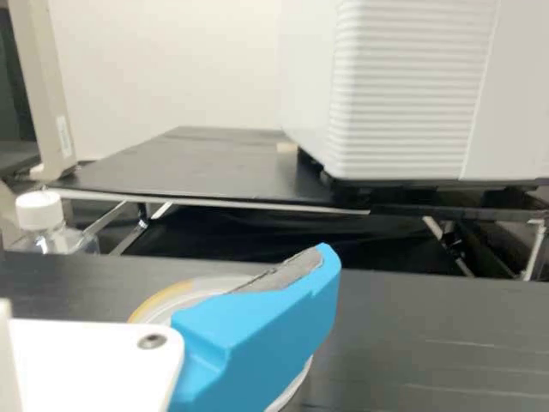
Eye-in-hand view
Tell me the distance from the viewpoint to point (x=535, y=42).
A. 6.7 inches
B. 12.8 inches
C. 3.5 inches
B
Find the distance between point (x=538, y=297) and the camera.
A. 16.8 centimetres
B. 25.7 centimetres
B
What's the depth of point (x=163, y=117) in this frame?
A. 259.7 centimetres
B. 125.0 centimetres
B
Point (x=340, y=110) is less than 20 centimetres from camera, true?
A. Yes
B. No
B
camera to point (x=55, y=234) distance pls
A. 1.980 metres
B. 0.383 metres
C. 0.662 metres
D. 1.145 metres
B
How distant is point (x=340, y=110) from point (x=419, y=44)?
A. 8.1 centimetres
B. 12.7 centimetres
A
